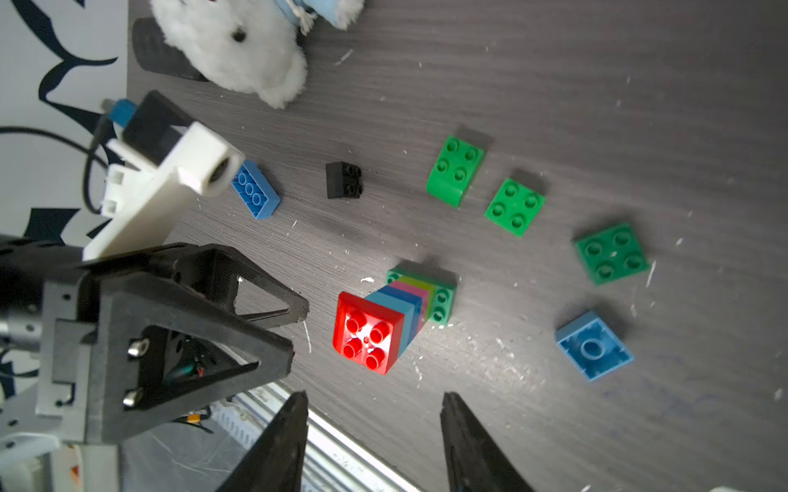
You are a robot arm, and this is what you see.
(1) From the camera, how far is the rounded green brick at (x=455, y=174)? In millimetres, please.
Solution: I'd say 225 millimetres.
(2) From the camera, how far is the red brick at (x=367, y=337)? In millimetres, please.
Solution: I'd say 168 millimetres.
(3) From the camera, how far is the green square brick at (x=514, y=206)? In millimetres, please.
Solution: I'd say 210 millimetres.
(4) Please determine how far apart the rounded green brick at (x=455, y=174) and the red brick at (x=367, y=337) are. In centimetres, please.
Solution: roughly 13.9 centimetres
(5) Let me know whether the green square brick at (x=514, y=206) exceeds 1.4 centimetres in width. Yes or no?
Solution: yes
